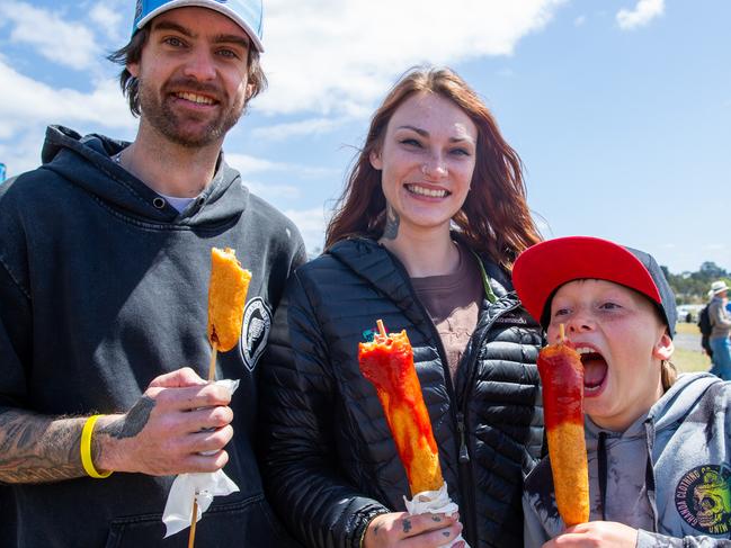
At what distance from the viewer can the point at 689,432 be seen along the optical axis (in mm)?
2612

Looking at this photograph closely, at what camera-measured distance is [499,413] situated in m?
2.98

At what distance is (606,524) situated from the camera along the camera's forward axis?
2.27m

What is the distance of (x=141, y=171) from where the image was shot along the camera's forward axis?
10.2 ft

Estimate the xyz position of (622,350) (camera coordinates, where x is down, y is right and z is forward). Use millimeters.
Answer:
(323, 1082, 2684)

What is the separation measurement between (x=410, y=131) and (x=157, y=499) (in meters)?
2.22

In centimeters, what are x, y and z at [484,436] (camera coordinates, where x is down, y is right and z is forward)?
(74, 55, 292)

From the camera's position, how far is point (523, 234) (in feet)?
12.9

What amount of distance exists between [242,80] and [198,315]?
126cm

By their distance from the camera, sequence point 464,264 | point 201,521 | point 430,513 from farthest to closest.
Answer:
1. point 464,264
2. point 201,521
3. point 430,513

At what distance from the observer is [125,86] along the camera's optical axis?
3.93 meters

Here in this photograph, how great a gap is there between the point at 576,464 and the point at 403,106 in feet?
7.08

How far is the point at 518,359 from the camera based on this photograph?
3112mm

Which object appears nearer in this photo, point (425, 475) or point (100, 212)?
point (425, 475)

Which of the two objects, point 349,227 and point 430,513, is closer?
point 430,513

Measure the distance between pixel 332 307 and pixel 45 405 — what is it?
4.32 feet

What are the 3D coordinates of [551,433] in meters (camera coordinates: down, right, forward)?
(0.61, 0.70, 2.41)

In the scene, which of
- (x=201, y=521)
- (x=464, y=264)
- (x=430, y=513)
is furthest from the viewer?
(x=464, y=264)

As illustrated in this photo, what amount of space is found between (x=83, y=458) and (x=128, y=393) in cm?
33

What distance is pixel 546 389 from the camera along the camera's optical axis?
7.94 ft

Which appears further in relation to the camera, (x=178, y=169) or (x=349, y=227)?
(x=349, y=227)

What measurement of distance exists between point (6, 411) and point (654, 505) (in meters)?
2.63

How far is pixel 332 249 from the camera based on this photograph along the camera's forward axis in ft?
10.9
